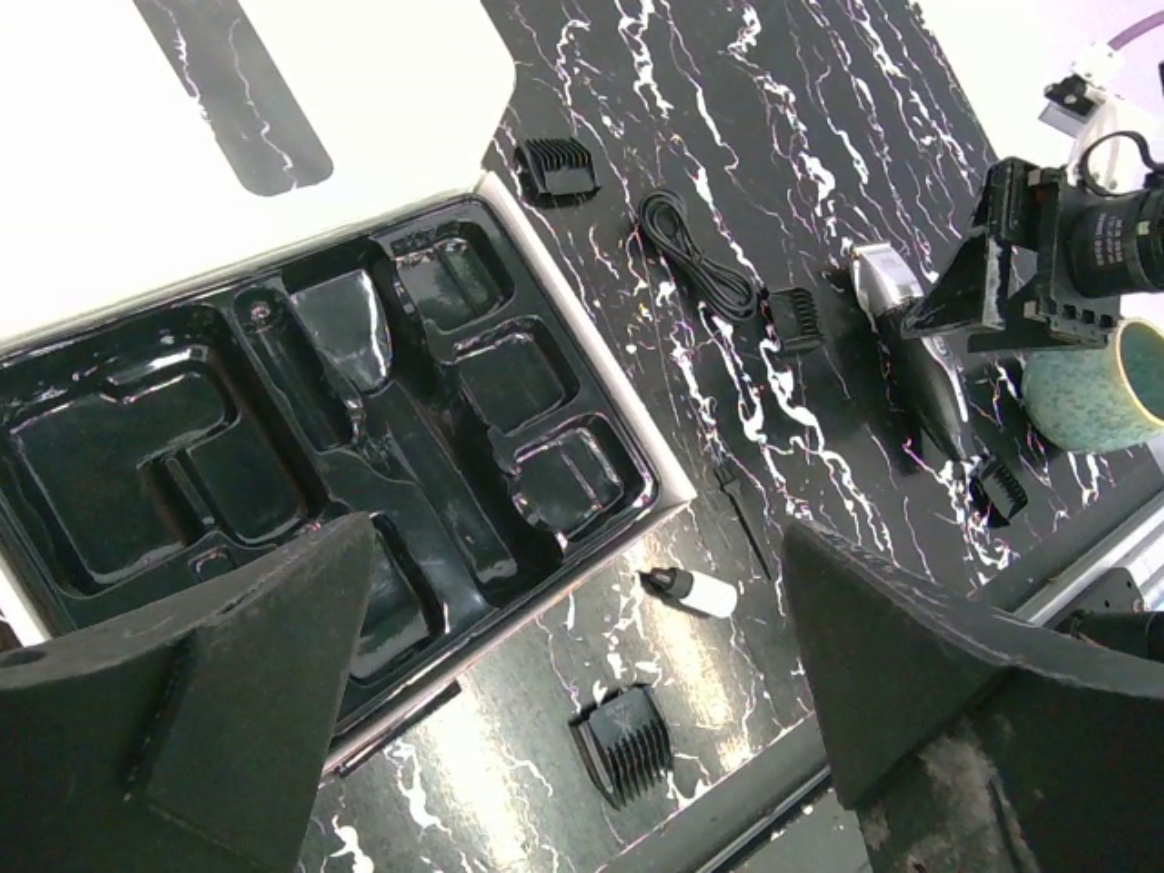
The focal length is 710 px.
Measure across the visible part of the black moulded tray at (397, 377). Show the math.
Actual size ≈ 25.4 cm
Edge pixels: (48, 624), (556, 311)
Apparent size = √((556 − 48)² + (624 − 311)²) = 597 px
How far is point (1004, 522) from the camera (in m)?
0.56
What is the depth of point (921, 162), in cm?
64.7
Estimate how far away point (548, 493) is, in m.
0.36
